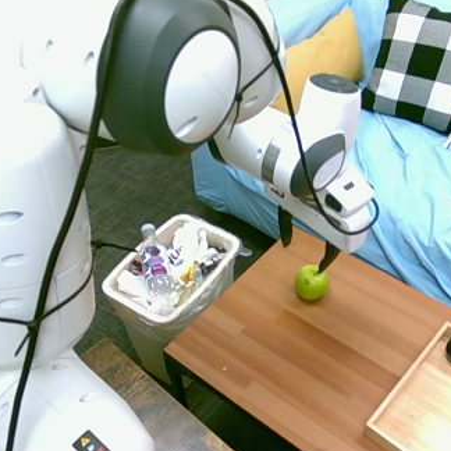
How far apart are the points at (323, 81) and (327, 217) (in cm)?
21.9
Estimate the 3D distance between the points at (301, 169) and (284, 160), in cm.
2.4
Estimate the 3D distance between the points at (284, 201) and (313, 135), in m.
0.233
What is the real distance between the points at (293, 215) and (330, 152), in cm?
25.6
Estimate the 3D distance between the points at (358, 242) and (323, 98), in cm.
24.5
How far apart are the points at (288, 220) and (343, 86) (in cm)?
28.8
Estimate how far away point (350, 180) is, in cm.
83.7
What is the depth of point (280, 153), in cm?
71.5
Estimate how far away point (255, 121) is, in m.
0.738
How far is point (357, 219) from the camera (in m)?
0.838
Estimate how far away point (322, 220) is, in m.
0.887
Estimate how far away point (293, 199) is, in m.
0.920
